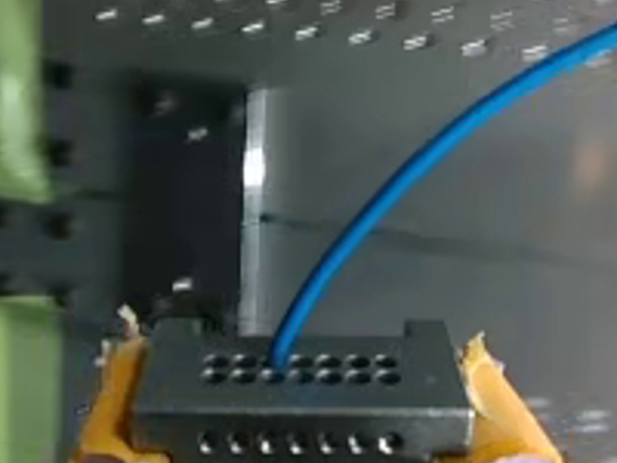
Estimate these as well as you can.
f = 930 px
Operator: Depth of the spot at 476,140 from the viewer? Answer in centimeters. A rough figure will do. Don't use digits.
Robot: Thirty-two centimetres
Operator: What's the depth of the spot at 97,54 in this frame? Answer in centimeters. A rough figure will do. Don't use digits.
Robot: Thirty-six centimetres
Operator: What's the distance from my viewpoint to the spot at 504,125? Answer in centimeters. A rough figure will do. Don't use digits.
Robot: Thirty-two centimetres
